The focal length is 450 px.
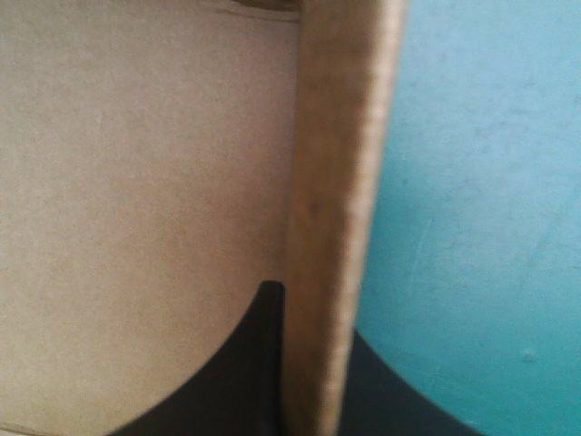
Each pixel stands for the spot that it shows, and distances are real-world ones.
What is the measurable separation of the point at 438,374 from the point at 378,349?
2.7 centimetres

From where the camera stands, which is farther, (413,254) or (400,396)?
(413,254)

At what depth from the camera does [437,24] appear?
0.163m

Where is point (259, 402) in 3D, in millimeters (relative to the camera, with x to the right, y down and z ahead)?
(-5, 31, 67)

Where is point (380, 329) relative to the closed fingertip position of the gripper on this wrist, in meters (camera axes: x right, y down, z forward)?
(0.036, 0.023, 0.064)

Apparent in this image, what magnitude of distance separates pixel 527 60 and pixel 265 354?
142 mm

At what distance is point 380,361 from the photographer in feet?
0.269

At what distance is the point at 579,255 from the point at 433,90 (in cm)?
8.4

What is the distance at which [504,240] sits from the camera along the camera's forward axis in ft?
0.570

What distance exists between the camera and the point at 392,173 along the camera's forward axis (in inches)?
6.84

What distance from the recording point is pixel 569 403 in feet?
0.602

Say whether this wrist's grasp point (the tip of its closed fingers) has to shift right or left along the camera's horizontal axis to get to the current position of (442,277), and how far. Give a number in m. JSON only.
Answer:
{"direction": "right", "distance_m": 0.059}

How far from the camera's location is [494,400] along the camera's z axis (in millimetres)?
187

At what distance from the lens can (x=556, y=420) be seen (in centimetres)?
18.6

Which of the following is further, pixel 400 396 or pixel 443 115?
pixel 443 115

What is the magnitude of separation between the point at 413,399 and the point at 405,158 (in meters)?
0.115

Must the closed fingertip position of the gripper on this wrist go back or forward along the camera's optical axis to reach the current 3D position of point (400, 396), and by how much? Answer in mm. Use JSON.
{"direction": "back", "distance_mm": 52}

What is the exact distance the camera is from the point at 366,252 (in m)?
0.181

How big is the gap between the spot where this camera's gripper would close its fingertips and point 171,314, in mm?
78

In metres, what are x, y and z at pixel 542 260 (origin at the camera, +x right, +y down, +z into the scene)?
(0.097, 0.024, 0.173)

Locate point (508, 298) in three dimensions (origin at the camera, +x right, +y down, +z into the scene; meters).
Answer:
(0.086, 0.040, 0.178)

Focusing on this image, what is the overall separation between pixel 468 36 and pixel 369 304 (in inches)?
4.29

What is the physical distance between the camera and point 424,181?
6.81 inches

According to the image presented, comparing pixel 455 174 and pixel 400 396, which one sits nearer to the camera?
pixel 400 396

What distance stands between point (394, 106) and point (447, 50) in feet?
0.087
